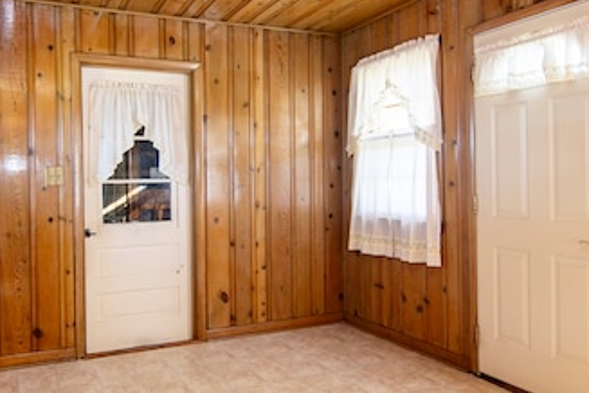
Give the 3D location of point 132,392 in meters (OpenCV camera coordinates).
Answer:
(-1.03, 1.23, 3.23)

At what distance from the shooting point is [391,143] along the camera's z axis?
4223 mm

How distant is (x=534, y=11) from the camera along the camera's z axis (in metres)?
3.19

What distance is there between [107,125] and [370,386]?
2.65m

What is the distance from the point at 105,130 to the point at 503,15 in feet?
9.37

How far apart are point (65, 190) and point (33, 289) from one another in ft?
2.47

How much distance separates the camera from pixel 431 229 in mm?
3883

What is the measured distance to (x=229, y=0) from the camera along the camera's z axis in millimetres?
3844

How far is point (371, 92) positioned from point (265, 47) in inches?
39.4

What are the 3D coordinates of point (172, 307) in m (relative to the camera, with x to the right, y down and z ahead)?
(-1.01, 0.90, 4.22)

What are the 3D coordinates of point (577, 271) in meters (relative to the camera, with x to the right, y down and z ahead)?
(1.51, 0.40, 3.04)

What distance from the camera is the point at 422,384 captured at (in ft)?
11.4

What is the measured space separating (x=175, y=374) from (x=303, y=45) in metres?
2.97

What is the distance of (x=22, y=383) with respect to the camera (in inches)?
130

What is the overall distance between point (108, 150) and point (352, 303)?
2521mm

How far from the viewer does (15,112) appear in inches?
141

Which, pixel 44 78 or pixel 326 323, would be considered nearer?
pixel 44 78

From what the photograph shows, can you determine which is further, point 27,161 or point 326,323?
point 326,323

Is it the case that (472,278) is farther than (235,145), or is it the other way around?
(235,145)

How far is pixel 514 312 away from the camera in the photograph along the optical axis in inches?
134

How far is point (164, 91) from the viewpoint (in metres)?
4.15
